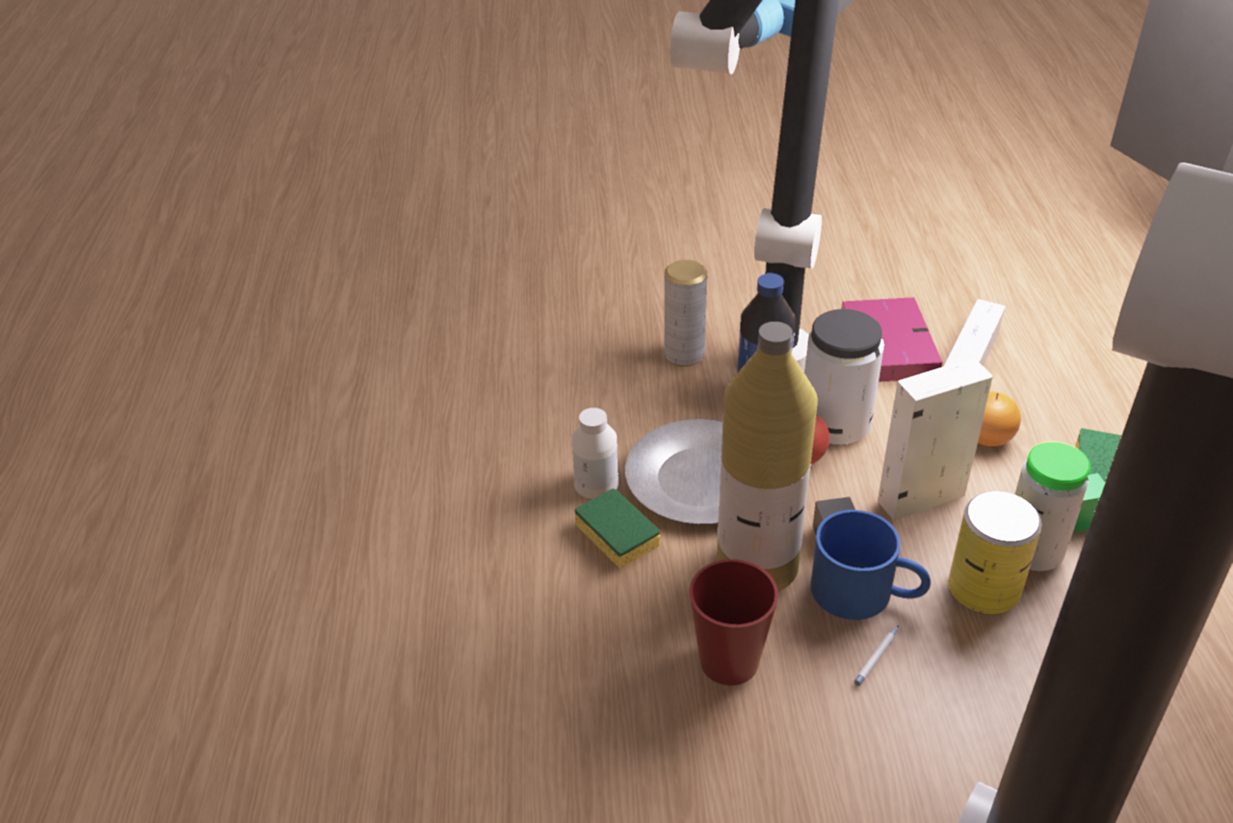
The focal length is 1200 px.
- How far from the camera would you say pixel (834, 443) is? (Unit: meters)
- 1.42m
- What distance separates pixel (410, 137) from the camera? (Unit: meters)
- 2.03m
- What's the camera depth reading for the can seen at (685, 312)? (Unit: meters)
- 1.48m
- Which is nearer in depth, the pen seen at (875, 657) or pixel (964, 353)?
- the pen seen at (875, 657)
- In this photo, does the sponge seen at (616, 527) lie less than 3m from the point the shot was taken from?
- yes
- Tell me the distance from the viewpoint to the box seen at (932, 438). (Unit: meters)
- 1.26m
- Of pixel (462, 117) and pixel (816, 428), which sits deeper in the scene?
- pixel (462, 117)
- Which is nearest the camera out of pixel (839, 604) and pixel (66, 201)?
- pixel (839, 604)
